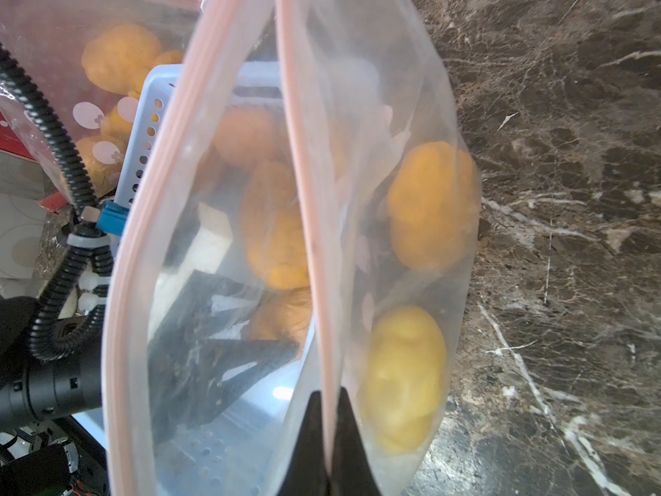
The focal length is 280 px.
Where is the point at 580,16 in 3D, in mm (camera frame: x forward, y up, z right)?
(215, 167, 193)

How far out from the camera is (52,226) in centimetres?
48.7

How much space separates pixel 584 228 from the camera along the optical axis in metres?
0.201

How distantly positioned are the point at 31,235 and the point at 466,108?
76.4 cm

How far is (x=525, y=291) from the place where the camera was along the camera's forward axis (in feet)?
0.690

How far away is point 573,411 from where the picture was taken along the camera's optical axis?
0.634 ft

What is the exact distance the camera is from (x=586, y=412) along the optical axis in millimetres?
191

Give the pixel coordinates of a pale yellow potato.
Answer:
(404, 377)

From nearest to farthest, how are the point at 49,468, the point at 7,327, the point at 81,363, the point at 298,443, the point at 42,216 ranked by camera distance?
the point at 298,443 → the point at 7,327 → the point at 81,363 → the point at 49,468 → the point at 42,216

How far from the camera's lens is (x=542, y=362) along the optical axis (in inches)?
7.96

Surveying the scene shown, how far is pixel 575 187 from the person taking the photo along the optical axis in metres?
0.205

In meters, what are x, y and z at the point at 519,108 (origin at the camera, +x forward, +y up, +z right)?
(0.224, 0.105, 0.152)

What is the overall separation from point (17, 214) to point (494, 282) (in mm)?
779

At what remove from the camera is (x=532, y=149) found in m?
0.218

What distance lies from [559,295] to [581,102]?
13.6 centimetres

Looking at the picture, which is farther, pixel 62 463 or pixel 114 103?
pixel 62 463

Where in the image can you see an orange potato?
(430,206)

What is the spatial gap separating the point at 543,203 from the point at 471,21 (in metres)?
0.163

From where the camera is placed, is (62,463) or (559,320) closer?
(559,320)
